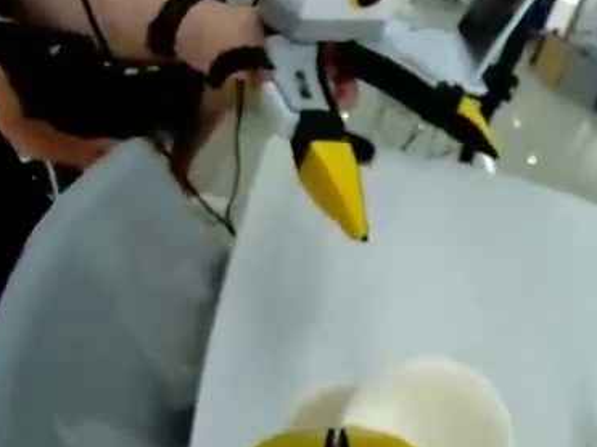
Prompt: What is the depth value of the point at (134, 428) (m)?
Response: 0.251 metres.

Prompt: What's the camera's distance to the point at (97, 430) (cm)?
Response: 21.6 centimetres.

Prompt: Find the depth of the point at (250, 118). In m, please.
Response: 2.124 metres.

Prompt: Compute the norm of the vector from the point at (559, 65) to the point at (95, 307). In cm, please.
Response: 551.3 centimetres.

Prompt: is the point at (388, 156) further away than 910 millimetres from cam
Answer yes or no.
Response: No.

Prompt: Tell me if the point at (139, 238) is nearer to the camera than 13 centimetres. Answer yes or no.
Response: No.

